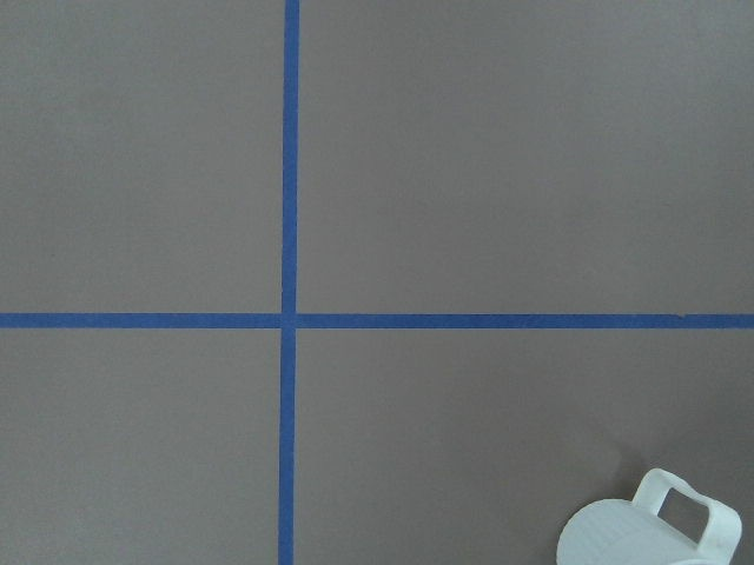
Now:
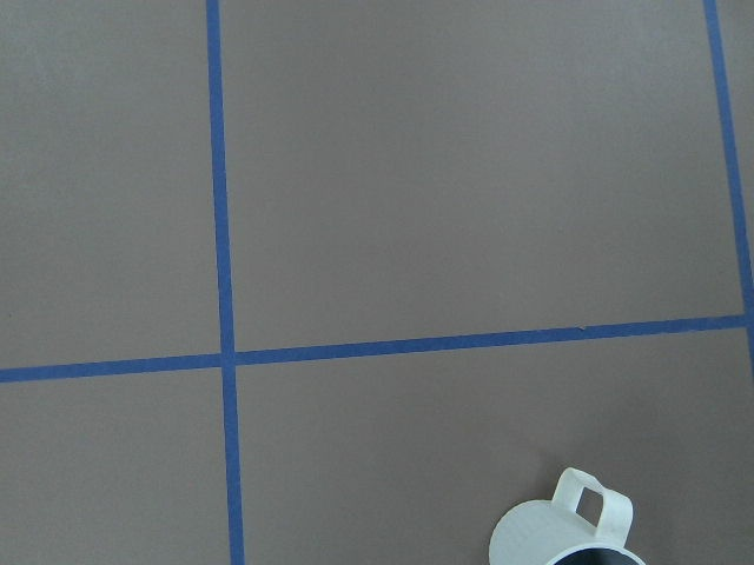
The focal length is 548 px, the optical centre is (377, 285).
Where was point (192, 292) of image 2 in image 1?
[253, 244]
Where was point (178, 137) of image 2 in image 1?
[246, 68]
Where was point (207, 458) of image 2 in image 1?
[260, 425]
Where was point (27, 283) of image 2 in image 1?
[73, 221]
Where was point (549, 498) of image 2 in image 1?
[629, 498]
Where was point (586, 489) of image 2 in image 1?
[672, 492]
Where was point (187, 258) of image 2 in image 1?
[250, 206]
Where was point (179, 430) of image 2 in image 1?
[231, 393]
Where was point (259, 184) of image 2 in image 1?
[334, 128]
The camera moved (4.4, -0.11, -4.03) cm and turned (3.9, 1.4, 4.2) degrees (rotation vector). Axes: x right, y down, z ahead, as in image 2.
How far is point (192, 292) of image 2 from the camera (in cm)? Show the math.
Same point in image 1: (253, 244)
Lens distortion: small
Corrected for the turn = (253, 244) rotated by (-3.9, -1.4, -4.2) degrees = (238, 291)
Disparity in x = 238 − 192 = 46 px
Pixels from centre = 238 − 377 = -139 px
Depth = (focal length × move right − pixels from centre × move ahead) / disparity = (548 × 4.4 − (-139) × (-4.03)) / 46 = (2411.2 − 560.17) / 46 = 1851.03 / 46 = 40.2 cm
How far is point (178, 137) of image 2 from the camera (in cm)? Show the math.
Same point in image 1: (246, 68)
Lens distortion: small
Corrected for the turn = (246, 68) rotated by (-3.9, -1.4, -4.2) degrees = (221, 119)
Disparity in x = 221 − 178 = 43 px
Pixels from centre = 221 − 377 = -156 px
Depth = (focal length × move right − pixels from centre × move ahead) / disparity = (548 × 4.4 − (-156) × (-4.03)) / 43 = (2411.2 − 628.68) / 43 = 1782.52 / 43 = 41.5 cm
